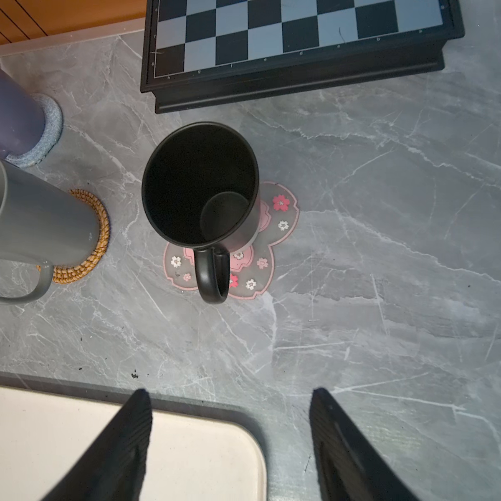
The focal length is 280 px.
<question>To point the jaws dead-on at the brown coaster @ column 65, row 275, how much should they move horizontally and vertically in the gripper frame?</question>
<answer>Left 7.4 inches, then down 3.7 inches</answer>
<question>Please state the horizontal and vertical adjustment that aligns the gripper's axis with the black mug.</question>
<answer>Left 0.9 inches, then up 1.0 inches</answer>
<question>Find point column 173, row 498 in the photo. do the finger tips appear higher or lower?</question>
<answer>Higher</answer>
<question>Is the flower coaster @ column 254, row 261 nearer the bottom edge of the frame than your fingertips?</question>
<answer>No</answer>
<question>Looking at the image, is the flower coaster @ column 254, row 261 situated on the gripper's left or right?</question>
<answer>Right</answer>
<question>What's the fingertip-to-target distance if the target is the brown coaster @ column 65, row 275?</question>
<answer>11.9 inches</answer>
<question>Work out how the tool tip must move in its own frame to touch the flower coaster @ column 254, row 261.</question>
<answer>Right 1.1 inches, then down 2.3 inches, then forward 7.3 inches</answer>
